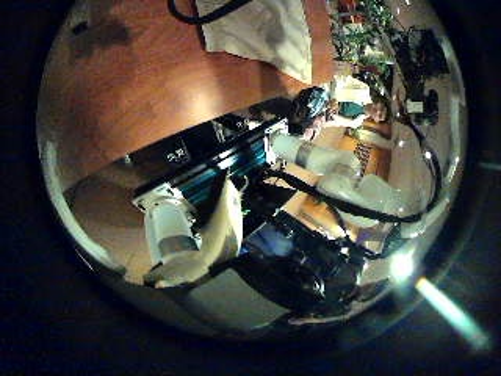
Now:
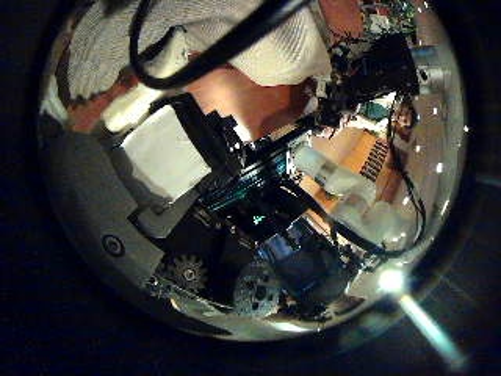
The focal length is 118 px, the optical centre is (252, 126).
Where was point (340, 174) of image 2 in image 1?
[320, 152]
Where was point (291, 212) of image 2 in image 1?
[277, 200]
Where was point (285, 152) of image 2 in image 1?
[263, 139]
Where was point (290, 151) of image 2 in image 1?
[267, 137]
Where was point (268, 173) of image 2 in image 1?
[248, 161]
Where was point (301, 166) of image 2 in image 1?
[280, 152]
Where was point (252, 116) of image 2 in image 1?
[226, 88]
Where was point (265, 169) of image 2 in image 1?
[244, 157]
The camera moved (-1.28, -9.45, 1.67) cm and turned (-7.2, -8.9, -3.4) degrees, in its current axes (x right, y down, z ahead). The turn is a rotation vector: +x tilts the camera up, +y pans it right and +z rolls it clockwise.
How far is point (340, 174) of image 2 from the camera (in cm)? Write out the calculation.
In image 1: (320, 152)
Lens distortion: too large to triangulate
Depth by eye ≈ 28.4 cm
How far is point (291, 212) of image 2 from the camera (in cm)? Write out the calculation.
In image 1: (277, 200)
Lens distortion: too large to triangulate
Depth by eye ≈ 35.1 cm
